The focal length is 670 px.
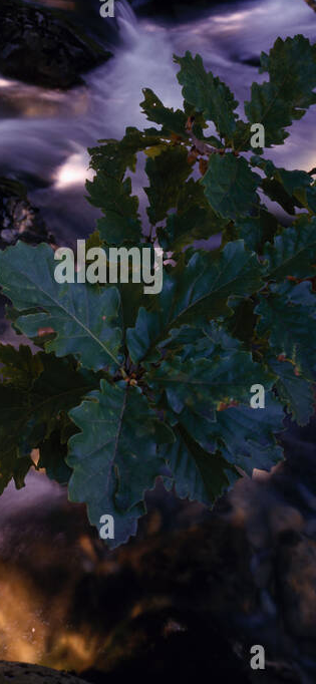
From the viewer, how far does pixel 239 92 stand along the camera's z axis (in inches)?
301

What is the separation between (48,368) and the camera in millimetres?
1100

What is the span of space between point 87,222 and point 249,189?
15.6ft

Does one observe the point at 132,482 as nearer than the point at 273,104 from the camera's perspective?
Yes

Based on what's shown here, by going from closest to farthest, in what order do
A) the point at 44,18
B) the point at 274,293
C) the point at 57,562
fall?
the point at 274,293 → the point at 57,562 → the point at 44,18

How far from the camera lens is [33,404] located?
1.10 metres

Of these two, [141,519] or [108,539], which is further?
[141,519]

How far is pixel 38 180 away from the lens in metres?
6.19

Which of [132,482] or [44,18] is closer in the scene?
[132,482]

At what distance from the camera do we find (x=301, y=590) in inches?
128

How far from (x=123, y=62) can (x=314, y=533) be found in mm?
6427

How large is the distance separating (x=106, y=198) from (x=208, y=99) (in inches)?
12.1

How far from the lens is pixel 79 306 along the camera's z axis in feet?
3.40

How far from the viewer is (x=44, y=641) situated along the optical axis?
9.61 ft

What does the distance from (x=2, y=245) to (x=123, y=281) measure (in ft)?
14.2

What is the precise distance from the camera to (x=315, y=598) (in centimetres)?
325

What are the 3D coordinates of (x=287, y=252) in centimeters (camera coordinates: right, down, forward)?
(23, -16, 123)

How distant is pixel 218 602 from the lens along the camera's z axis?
312cm

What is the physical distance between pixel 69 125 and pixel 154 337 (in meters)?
6.44

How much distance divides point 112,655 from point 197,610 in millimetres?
430

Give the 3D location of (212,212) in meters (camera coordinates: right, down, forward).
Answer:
(0.10, -0.25, 1.31)

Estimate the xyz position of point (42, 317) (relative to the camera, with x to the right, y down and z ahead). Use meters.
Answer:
(-0.18, -0.04, 1.04)

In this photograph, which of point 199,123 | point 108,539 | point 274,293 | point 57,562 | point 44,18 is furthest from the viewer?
point 44,18
